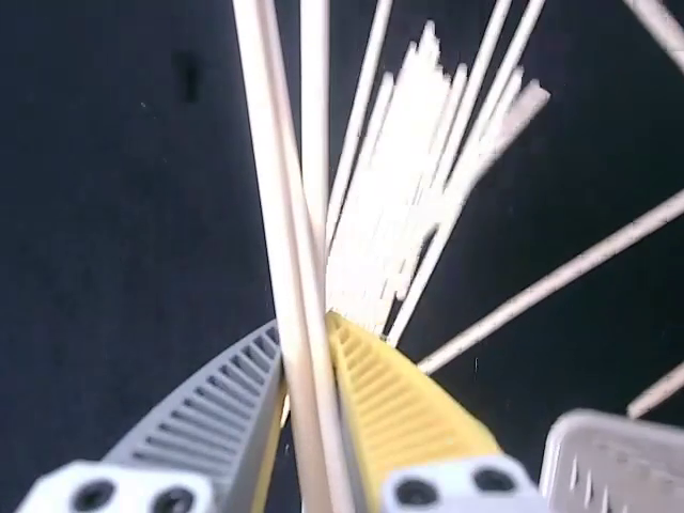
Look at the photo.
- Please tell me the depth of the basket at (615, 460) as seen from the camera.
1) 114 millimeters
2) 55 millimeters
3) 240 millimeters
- 3) 240 millimeters
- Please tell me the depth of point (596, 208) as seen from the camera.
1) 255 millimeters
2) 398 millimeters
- 1) 255 millimeters
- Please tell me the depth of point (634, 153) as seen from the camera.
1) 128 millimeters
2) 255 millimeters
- 2) 255 millimeters
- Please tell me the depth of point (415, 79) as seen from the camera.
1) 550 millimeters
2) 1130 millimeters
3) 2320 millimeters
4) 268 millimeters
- 4) 268 millimeters
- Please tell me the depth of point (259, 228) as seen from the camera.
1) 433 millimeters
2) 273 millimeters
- 2) 273 millimeters
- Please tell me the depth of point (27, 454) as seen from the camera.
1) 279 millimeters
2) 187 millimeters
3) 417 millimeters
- 1) 279 millimeters
